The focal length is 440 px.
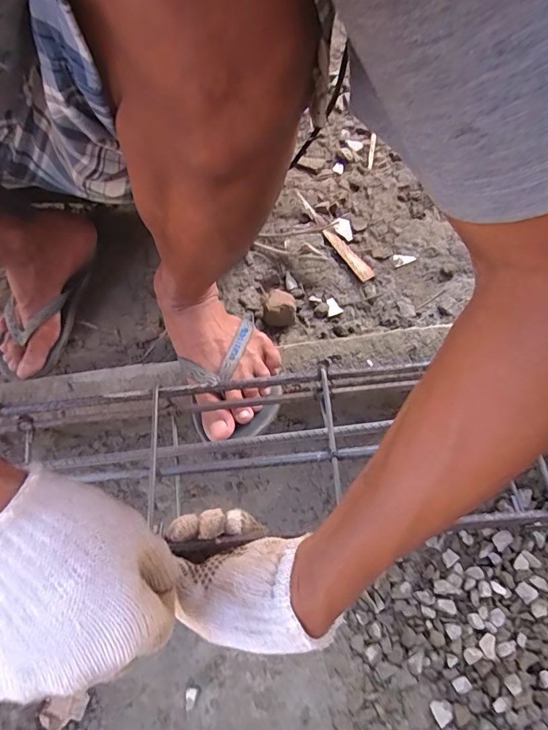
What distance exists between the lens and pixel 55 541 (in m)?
0.21

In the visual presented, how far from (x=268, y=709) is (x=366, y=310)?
57.6 centimetres

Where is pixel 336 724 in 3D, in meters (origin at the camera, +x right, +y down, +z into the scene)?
(0.083, 0.482, 0.593)

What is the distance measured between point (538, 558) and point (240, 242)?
2.061ft

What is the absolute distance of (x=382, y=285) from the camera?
27.61 inches

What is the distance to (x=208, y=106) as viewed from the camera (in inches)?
7.87

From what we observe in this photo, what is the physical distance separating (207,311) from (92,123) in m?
0.27

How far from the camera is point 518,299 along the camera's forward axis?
0.20 meters

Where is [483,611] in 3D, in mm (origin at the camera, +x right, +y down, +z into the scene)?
(293, 345, 619)

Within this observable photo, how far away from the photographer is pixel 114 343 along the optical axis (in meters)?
0.66

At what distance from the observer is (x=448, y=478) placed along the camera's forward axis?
0.723ft

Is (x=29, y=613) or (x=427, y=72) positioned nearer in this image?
(x=427, y=72)

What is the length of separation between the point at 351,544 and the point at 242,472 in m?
0.40

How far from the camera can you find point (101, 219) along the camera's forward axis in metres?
0.72

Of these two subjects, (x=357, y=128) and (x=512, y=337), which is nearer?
(x=512, y=337)

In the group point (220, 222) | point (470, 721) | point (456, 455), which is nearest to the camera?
point (456, 455)

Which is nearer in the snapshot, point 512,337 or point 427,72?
point 427,72

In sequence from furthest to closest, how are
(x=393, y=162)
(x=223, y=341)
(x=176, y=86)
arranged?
(x=393, y=162)
(x=223, y=341)
(x=176, y=86)

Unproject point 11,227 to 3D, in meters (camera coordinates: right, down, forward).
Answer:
(-0.335, -0.176, 0.566)

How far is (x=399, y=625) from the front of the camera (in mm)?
624

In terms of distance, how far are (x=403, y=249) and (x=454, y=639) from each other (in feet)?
1.89

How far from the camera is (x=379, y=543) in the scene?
0.808ft

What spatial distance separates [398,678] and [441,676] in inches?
2.27
